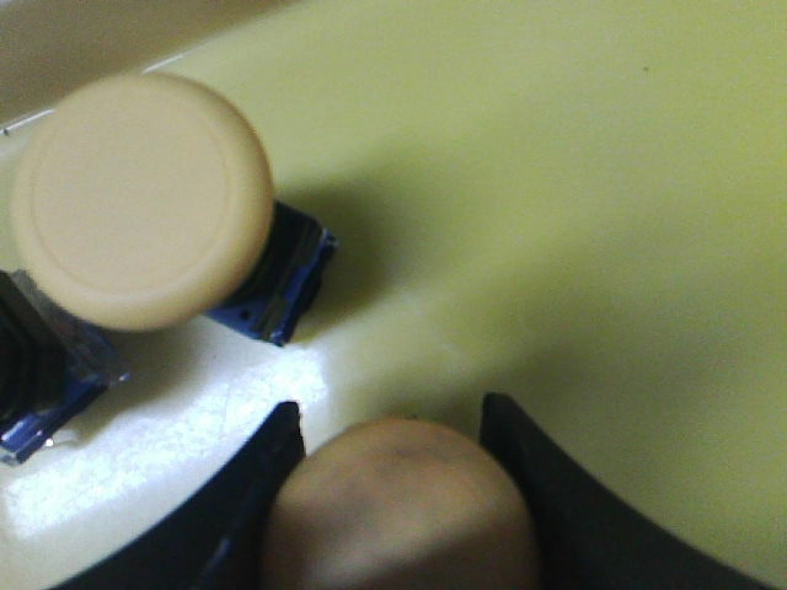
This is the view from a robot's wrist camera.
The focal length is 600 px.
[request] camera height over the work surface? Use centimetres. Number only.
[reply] 16.0
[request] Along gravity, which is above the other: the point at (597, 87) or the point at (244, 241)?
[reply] point at (244, 241)
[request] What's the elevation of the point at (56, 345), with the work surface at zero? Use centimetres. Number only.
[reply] 2.6
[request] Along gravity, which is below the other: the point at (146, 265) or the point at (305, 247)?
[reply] point at (305, 247)
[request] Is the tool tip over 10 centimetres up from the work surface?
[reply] No
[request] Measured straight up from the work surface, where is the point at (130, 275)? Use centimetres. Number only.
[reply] 7.6
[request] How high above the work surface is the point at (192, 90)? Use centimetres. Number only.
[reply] 7.5
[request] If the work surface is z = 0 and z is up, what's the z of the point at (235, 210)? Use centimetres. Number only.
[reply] 7.6
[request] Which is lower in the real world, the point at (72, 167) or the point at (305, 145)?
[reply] point at (305, 145)
